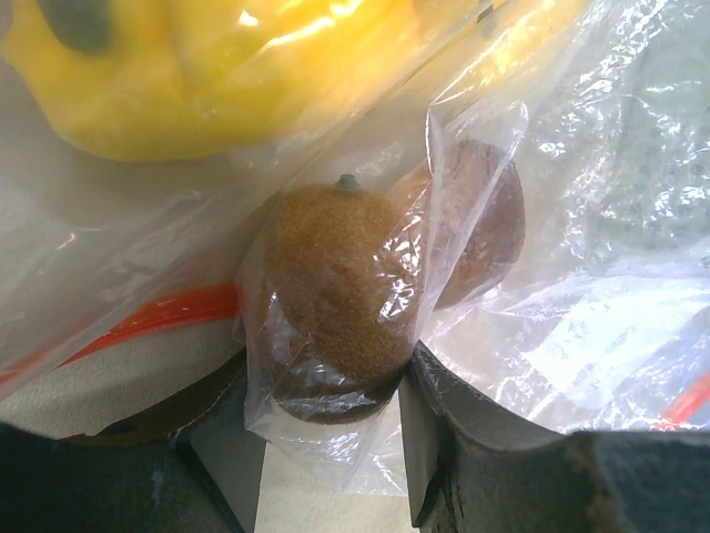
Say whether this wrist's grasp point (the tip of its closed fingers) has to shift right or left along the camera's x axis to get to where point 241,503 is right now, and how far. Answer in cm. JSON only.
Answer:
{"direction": "left", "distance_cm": 1.9}

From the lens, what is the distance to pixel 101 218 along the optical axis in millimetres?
110

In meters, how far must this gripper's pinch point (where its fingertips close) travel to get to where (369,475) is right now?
0.089

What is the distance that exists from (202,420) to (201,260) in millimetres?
64

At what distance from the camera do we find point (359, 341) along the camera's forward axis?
4.36 inches

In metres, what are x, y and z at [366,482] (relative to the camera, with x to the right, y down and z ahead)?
(0.003, 0.099, 0.200)

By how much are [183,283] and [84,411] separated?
4.3 centimetres

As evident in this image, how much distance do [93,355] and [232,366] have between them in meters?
0.040

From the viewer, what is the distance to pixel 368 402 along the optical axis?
11.7cm

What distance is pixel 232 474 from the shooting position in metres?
0.091

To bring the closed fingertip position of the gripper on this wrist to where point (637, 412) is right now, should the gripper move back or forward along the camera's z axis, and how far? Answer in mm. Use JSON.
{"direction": "forward", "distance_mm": 112}

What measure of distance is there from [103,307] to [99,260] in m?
0.013

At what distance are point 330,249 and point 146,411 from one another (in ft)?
0.178

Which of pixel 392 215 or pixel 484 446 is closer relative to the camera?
pixel 484 446

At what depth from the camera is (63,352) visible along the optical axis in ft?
0.362

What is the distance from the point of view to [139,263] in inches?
4.64

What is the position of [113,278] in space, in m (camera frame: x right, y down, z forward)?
(-0.066, 0.002, 0.115)

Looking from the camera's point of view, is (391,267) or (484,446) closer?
(484,446)

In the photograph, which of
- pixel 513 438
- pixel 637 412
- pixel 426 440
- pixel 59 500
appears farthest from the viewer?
pixel 637 412

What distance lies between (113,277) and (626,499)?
0.396 ft

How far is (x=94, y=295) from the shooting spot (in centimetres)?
11.3

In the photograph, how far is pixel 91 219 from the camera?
0.108 metres

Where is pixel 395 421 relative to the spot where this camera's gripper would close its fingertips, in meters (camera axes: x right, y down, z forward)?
(0.024, 0.045, 0.051)

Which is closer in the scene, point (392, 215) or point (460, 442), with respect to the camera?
point (460, 442)

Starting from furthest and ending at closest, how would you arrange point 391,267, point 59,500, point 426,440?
1. point 391,267
2. point 426,440
3. point 59,500

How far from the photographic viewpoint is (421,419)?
9.7 centimetres

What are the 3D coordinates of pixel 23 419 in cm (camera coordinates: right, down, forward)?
(-8.5, 3.7, 10.7)
